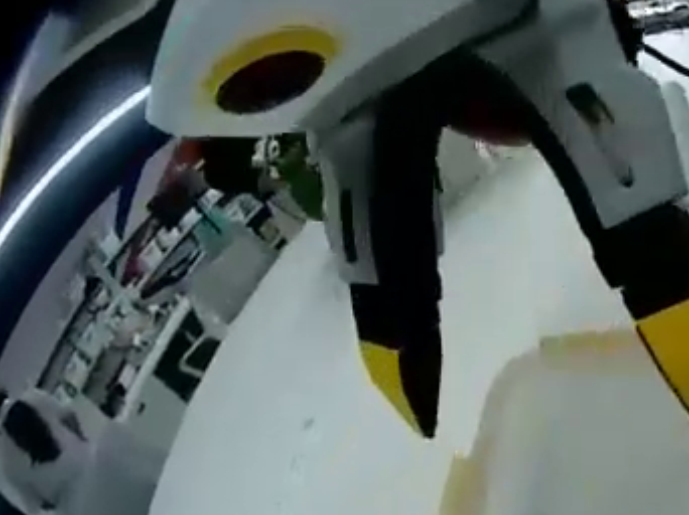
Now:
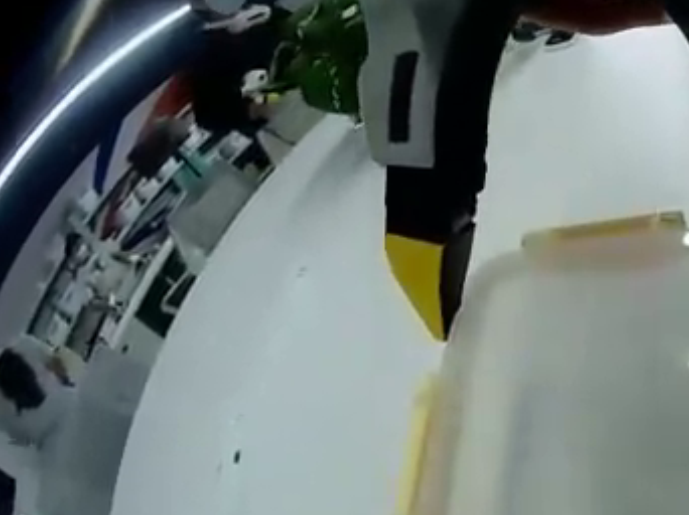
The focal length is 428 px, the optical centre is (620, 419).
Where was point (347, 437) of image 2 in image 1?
out of view
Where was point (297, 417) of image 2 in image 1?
out of view
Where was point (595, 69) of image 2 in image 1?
hidden
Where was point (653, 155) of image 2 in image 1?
out of view
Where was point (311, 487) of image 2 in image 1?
out of view
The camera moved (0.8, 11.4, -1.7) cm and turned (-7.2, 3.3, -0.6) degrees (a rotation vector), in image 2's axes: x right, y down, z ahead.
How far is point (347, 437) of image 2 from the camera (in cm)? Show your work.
In image 1: out of view, so can't triangulate
Estimated depth ≈ 23.3 cm
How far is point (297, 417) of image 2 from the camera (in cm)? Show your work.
In image 1: out of view, so can't triangulate
Estimated depth ≈ 25.8 cm
